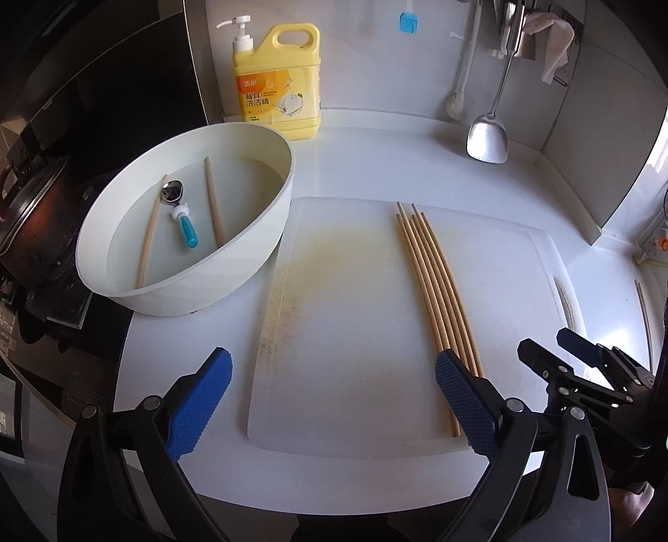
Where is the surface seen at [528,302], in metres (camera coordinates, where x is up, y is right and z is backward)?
(-0.028, 0.219, -0.226)

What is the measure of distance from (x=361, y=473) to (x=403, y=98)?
55.7cm

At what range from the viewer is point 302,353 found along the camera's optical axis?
0.201 metres

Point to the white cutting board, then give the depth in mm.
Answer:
(355, 313), 220 mm

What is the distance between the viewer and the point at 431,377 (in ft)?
0.617

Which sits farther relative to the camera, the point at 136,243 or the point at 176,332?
the point at 136,243

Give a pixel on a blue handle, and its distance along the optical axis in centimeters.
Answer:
(180, 213), 25.1 centimeters

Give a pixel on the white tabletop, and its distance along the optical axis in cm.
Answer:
(376,167), 35.5 cm

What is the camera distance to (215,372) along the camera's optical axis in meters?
0.090

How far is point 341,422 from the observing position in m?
0.171

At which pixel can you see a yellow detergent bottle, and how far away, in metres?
(278, 84), 0.302 metres

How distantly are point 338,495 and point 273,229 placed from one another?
23.0 centimetres

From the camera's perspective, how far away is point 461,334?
204 mm

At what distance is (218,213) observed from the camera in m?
0.268

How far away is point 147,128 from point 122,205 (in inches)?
7.95

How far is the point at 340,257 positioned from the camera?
0.253m

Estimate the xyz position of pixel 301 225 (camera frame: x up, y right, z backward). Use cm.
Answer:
(5.8, -3.5, -27.6)

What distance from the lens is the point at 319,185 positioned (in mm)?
324

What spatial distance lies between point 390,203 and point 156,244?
28.8 centimetres

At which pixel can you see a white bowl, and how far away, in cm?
(259, 234), 19.9 cm

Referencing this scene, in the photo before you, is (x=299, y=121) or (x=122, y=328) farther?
(x=299, y=121)
